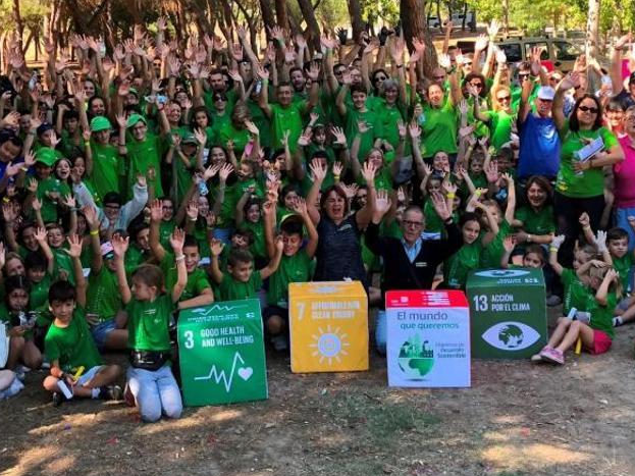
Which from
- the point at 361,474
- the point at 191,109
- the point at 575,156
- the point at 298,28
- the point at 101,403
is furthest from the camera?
the point at 298,28

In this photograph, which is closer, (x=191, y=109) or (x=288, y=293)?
(x=288, y=293)

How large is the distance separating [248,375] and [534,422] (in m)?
2.04

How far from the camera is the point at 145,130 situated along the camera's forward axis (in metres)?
8.92

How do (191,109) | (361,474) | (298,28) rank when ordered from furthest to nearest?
(298,28) > (191,109) > (361,474)

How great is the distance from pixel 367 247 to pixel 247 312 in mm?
1815

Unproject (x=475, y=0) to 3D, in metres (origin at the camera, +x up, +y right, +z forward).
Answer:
(11.45, 7.62, 39.87)

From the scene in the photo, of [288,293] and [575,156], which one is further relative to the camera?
[575,156]

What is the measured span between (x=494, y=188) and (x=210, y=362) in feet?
12.9

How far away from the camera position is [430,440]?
212 inches

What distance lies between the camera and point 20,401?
630 centimetres

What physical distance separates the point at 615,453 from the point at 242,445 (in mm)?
2360

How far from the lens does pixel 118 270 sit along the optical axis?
20.9ft

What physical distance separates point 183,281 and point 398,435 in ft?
6.75

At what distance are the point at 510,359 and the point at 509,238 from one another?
110 centimetres

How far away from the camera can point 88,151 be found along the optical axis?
8721mm

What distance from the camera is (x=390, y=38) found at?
11527mm

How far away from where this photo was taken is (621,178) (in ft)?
26.0

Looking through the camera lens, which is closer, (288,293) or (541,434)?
(541,434)

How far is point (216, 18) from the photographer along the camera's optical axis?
3777cm

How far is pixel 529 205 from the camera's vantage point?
27.5 ft

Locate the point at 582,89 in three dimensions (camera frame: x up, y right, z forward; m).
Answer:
(1.85, 3.29, 10.23)

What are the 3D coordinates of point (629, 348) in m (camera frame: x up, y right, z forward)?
(-0.92, 2.61, 6.89)
